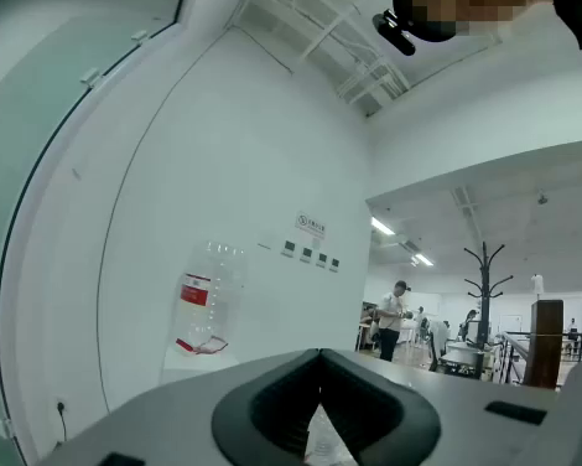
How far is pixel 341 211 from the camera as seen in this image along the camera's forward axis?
140.2 centimetres

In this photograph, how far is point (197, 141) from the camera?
931 millimetres

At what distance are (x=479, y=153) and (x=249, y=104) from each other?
5.084ft

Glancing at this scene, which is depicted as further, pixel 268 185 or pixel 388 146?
pixel 388 146

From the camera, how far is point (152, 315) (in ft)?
2.224

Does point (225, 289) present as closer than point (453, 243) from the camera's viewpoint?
Yes

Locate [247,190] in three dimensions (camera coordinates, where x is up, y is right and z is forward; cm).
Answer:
(23.6, -24.2, 103.4)

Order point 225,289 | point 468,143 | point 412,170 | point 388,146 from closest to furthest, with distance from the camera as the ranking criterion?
point 225,289 → point 468,143 → point 412,170 → point 388,146

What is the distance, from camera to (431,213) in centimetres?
336.1

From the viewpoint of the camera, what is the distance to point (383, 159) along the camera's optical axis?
5.406 ft

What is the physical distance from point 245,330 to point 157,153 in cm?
97.8

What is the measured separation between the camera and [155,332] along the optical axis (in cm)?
66.2

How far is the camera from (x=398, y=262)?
465.6cm

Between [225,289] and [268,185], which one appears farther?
[268,185]

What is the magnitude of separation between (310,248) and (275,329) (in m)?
0.535

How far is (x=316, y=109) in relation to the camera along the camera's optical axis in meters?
1.480

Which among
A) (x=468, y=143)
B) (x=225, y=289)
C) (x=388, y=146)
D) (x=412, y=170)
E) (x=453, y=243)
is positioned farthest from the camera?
(x=453, y=243)

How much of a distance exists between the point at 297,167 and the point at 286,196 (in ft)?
0.795

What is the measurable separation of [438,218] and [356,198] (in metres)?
3.304

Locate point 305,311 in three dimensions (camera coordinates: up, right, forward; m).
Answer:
(-0.482, 0.080, 1.074)

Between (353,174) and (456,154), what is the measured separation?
2.756 feet

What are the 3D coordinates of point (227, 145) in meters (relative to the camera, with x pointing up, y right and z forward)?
(0.491, -0.361, 1.016)

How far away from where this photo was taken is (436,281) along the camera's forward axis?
457.3 cm
